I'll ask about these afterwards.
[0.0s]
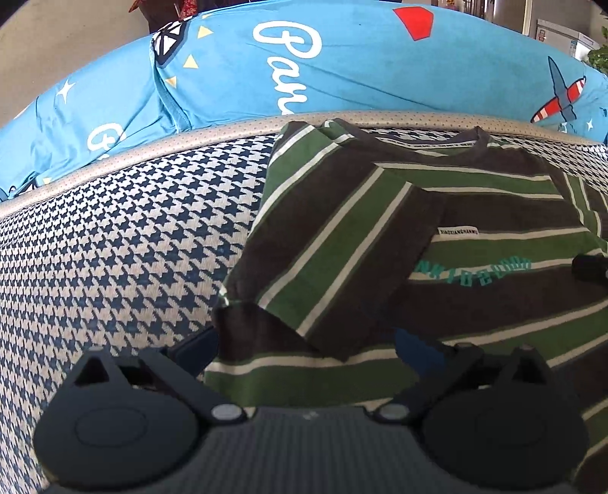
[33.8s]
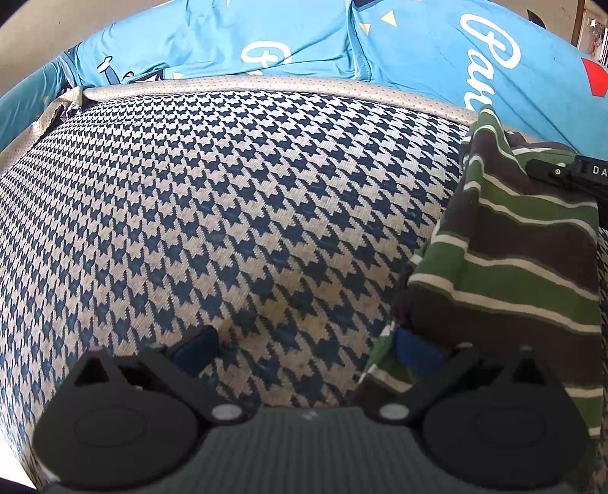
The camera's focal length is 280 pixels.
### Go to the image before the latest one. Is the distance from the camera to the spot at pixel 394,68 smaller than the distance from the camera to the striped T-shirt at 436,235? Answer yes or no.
no

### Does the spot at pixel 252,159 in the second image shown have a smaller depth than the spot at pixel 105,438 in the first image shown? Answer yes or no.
no

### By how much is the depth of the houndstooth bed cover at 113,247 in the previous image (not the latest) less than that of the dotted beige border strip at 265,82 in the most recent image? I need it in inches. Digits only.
2.2

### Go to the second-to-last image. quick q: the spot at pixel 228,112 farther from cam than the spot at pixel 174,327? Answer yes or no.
yes

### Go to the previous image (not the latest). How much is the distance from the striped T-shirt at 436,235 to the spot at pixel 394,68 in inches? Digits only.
9.7

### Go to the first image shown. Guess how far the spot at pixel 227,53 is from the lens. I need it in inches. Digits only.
10.8

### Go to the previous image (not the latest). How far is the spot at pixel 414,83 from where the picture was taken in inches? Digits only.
12.0

